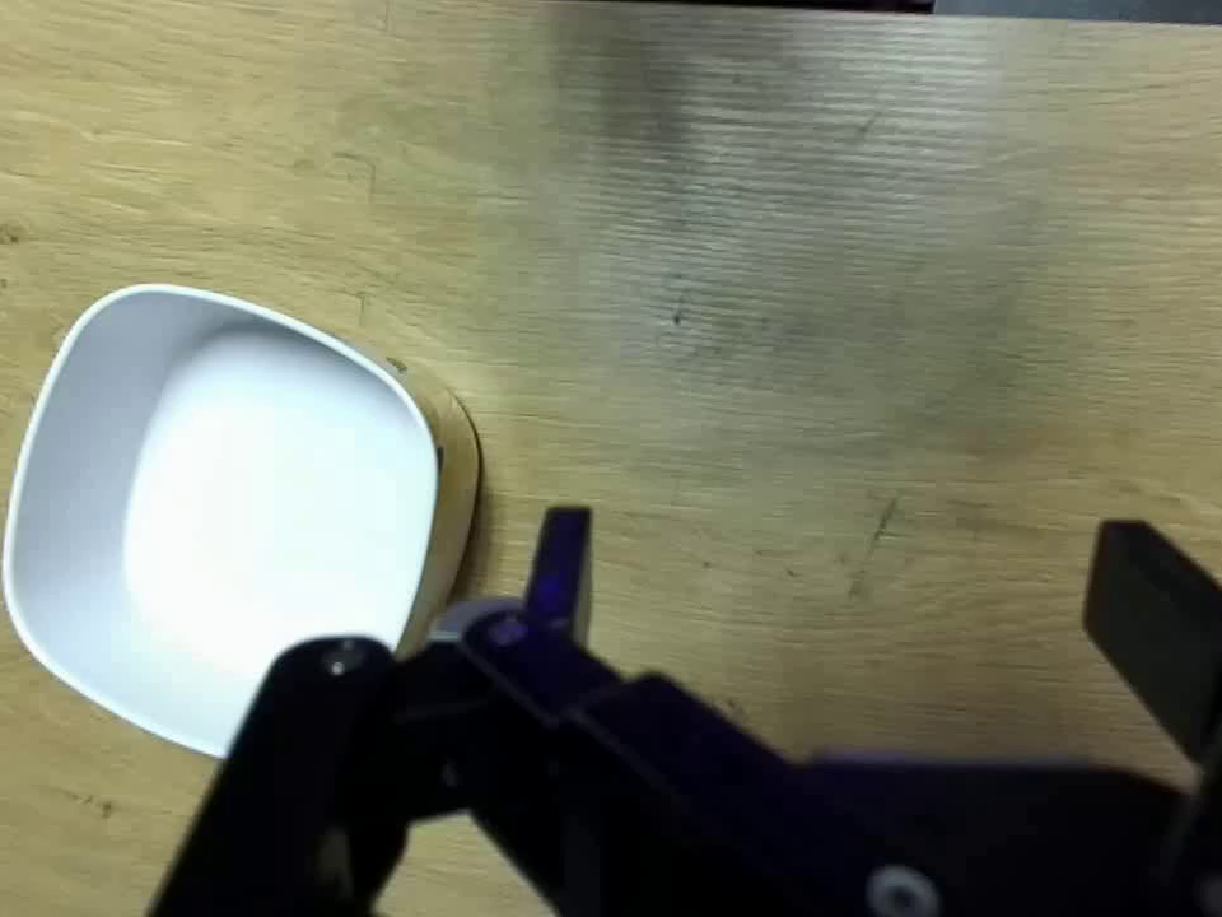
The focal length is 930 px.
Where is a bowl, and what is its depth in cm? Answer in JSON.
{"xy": [247, 475], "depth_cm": 42.5}
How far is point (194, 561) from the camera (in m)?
0.43
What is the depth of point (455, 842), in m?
0.42
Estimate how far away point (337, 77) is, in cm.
41.5
